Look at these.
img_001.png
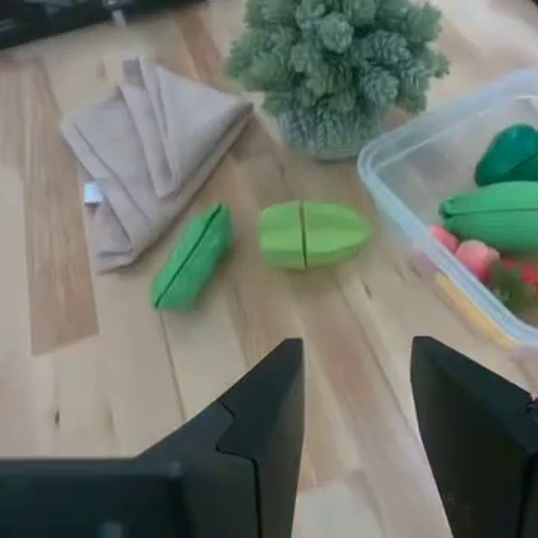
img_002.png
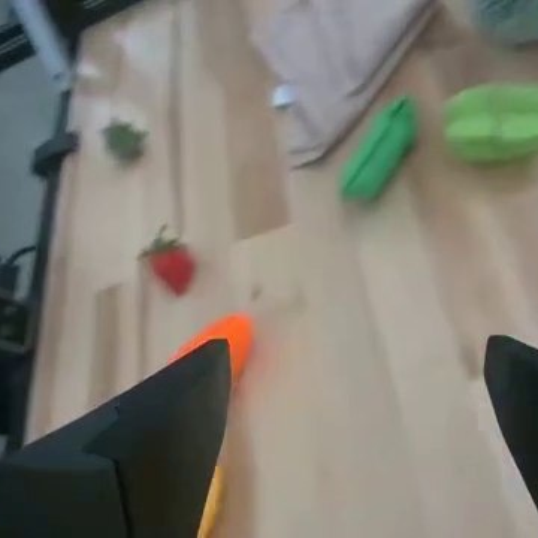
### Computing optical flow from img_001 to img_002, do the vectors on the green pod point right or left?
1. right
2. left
1

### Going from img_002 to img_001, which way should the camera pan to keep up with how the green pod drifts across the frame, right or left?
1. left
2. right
1

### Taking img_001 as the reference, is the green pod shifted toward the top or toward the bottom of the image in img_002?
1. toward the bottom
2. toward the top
2

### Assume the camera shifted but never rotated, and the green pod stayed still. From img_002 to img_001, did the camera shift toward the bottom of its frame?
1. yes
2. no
2

